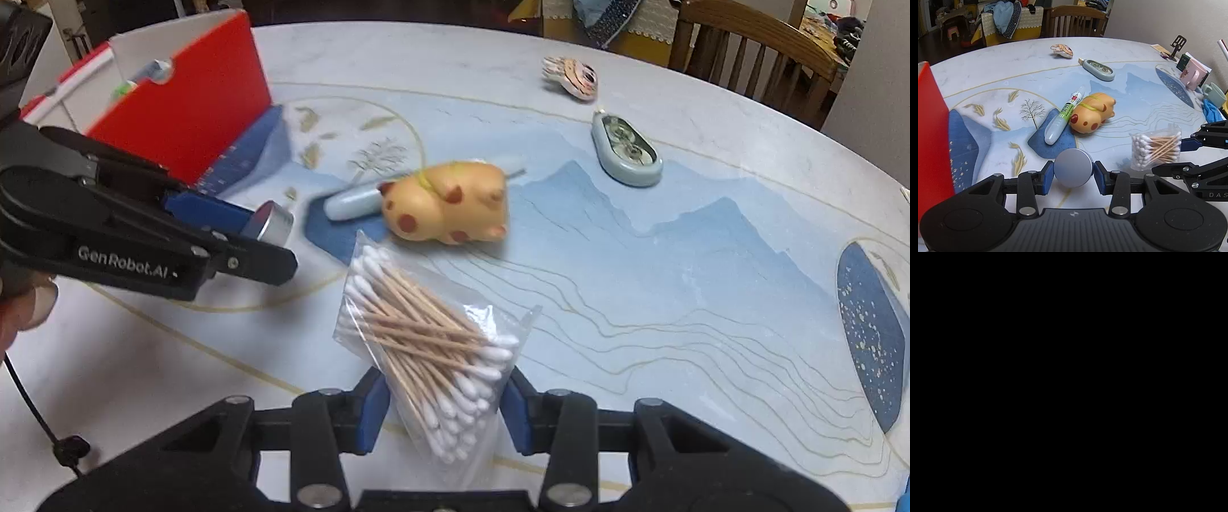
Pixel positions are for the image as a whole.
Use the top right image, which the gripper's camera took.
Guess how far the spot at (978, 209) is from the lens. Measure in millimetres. 53 millimetres
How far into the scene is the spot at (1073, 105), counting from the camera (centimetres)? 25.3 centimetres
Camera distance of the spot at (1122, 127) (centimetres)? 26.6 centimetres
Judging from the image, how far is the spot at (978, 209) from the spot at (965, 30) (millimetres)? 3375 millimetres
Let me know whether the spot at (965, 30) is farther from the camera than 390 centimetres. no
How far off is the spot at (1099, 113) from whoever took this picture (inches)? 8.8 inches
